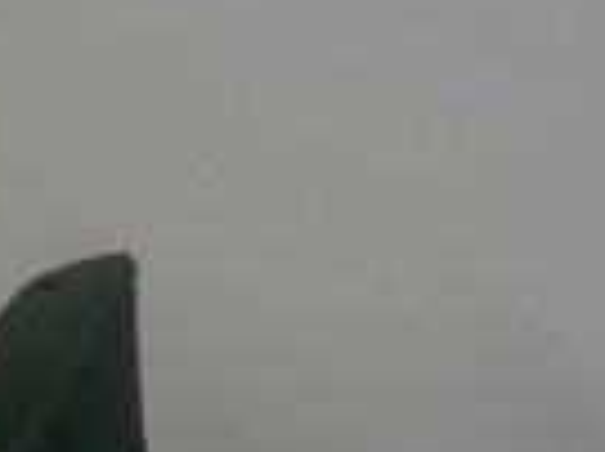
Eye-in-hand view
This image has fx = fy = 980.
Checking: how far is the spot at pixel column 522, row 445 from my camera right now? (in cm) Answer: The spot at pixel column 522, row 445 sits about 16.2 cm away.
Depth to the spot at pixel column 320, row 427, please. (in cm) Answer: I'd estimate 16.3 cm.
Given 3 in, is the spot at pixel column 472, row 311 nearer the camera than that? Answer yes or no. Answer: No.
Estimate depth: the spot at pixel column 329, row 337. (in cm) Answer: It's 17.7 cm away.
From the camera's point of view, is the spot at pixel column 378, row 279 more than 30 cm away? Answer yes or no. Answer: No.
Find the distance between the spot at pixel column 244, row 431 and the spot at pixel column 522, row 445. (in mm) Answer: It's about 47 mm.
